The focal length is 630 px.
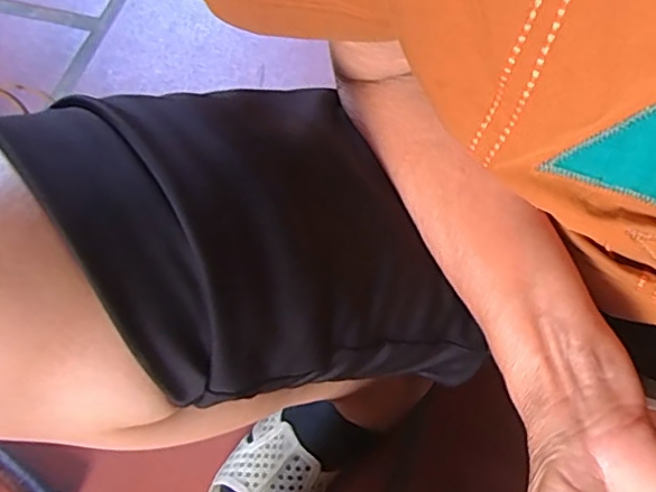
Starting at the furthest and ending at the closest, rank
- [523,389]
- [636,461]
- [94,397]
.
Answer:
[523,389]
[636,461]
[94,397]

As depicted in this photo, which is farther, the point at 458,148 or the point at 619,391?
the point at 458,148

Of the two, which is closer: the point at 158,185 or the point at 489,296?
the point at 158,185

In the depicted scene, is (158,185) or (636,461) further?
(636,461)

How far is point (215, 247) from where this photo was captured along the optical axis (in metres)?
0.227

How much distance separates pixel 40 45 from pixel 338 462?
0.670 metres

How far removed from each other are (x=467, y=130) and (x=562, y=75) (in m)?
0.054

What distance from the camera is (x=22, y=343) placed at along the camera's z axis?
201 millimetres

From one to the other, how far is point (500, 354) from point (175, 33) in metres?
0.694

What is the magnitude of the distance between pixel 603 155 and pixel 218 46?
2.150 feet

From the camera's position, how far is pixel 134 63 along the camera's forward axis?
2.717 ft

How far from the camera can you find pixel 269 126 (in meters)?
0.283

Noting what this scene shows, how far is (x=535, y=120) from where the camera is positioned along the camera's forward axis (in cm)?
24.6

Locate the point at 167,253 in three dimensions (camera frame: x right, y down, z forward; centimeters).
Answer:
(-5.4, 0.4, 22.2)

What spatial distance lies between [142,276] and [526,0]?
15.5 cm

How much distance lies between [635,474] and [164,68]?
28.61 inches

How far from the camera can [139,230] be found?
0.218m

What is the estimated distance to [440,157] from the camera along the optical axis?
0.309m

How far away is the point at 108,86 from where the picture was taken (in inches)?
32.27

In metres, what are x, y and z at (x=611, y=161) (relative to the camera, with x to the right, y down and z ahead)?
(0.121, -0.035, 0.258)

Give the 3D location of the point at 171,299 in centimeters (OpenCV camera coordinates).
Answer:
(-5.4, 1.9, 22.3)

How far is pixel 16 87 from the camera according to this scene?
0.746 meters

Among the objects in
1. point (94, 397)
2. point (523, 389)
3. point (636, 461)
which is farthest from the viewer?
point (523, 389)
